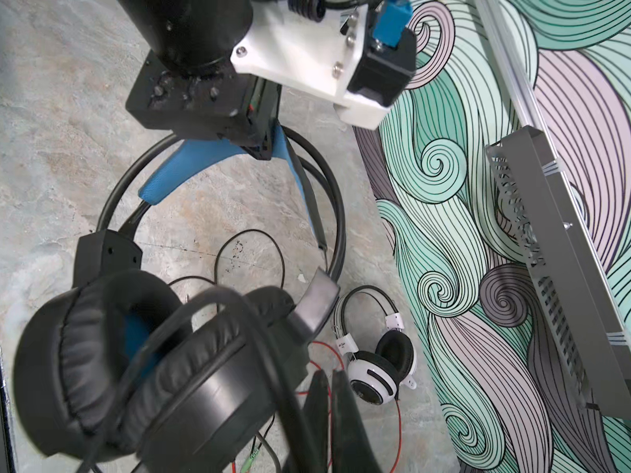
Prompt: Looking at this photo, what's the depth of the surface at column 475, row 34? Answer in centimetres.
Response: About 53.4 centimeters from the camera.

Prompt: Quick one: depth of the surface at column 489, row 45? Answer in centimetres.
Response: Close to 51.8 centimeters.

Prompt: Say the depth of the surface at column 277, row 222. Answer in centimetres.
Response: It's 55.0 centimeters away.

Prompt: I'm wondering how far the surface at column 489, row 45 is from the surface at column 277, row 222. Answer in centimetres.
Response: That's roughly 54.5 centimeters.

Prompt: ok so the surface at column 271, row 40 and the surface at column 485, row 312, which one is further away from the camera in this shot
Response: It's the surface at column 485, row 312.

